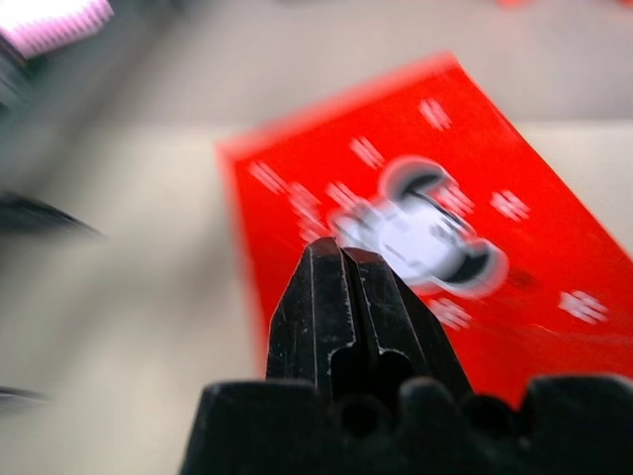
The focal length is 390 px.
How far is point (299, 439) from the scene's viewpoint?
0.051 m

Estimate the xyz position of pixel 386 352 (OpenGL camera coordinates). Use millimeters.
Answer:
(12, -19, -63)

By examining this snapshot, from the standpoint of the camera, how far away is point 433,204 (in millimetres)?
171

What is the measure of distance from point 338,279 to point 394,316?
13 mm

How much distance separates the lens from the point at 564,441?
0.169 ft

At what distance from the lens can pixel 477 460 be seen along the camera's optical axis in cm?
5.0

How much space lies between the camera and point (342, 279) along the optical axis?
0.076 meters

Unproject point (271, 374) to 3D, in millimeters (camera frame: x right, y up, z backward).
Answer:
(-6, -22, -63)

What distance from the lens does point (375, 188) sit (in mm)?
182

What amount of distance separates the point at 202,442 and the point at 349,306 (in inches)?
1.27

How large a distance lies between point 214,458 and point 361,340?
1.12 inches

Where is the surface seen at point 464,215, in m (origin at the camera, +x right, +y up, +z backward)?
(0.065, 0.009, -0.166)

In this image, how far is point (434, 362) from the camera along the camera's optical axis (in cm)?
6.2

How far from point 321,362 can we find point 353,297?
0.055 feet

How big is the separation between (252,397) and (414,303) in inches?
1.34

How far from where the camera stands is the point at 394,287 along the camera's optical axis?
0.246ft

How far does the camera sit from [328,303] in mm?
70
